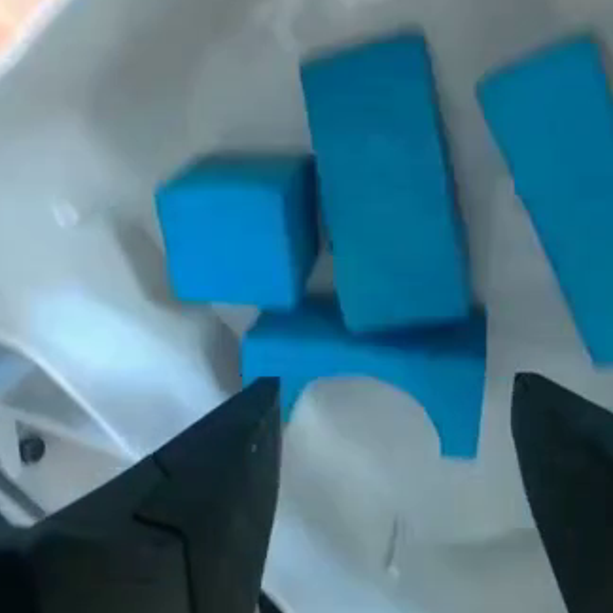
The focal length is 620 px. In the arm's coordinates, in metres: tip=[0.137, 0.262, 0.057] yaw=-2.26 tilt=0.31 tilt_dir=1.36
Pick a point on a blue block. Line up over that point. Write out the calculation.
Blue block: at (545, 97)
Where the gripper would land: (434, 306)
Offset right in the picture ≈ 0.018 m
Offset up in the picture ≈ 0.044 m
Picture right, in the arm's axes = (cos(yaw), sin(yaw)) = (cos(-2.26), sin(-2.26)) = (-0.636, -0.772)
Picture up, in the arm's axes = (-sin(yaw), cos(yaw)) = (0.772, -0.636)
Move = offset right × picture right + offset up × picture up = 0.018 × (-0.636, -0.772) + 0.044 × (0.772, -0.636) = (0.023, -0.042) m
Target = tip + move = (0.137, 0.262) + (0.023, -0.042) = (0.160, 0.220) m
Distance to move = √(0.023² + (-0.042)²) = 0.048 m
Lined up before moving (within 0.02 m)? 0.048 ≥ 0.02, so no
